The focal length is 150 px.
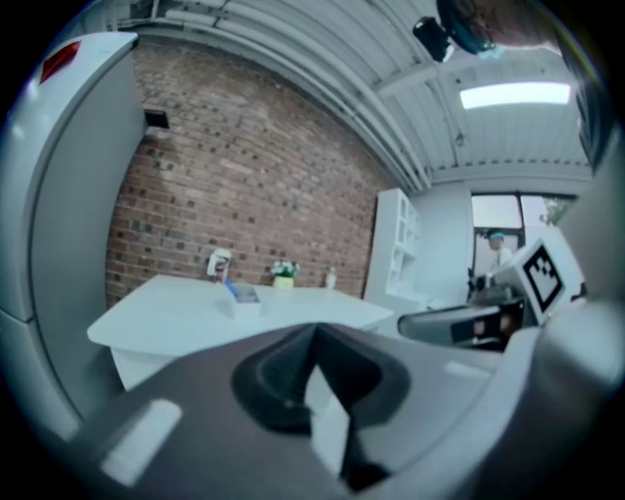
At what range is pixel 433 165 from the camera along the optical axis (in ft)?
6.650

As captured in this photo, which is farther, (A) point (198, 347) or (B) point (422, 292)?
(B) point (422, 292)

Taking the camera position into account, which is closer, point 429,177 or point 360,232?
point 360,232

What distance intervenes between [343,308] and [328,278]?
429 mm

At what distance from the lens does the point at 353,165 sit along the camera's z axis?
4.627 ft

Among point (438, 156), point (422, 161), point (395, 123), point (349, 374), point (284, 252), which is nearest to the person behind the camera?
point (349, 374)

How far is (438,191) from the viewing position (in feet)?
6.867

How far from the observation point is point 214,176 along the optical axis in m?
0.696

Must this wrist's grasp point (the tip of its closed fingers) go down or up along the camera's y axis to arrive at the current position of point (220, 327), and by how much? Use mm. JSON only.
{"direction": "down", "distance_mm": 162}

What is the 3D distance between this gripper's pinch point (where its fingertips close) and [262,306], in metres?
0.547

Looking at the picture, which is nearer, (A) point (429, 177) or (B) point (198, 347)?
(B) point (198, 347)

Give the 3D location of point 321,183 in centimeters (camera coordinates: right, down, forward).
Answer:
(6.8, -56.4, 116.8)

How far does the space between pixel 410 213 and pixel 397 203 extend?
508 mm

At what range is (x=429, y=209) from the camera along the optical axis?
7.207 feet

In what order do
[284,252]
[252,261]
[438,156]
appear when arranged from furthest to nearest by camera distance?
[438,156] > [284,252] > [252,261]

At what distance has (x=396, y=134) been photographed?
4.237 ft

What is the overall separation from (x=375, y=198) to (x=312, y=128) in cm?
108.4

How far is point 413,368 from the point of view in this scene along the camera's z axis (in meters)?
0.036

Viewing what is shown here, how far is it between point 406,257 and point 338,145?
68.22 inches

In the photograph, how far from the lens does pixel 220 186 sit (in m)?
0.724

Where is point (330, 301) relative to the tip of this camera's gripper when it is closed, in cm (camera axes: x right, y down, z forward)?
(9.3, 25.1, 73.8)

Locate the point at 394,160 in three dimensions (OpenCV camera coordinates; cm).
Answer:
(113.7, -127.2, 174.4)

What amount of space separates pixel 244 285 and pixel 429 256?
2.685 metres

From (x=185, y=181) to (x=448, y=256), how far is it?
3.141 metres

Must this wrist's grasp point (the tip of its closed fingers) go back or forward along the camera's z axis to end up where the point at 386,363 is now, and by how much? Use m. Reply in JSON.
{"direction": "back", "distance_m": 0.065}

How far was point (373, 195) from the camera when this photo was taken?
1671 mm

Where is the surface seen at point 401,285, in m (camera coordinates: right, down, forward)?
(1.245, 0.500, 1.872)
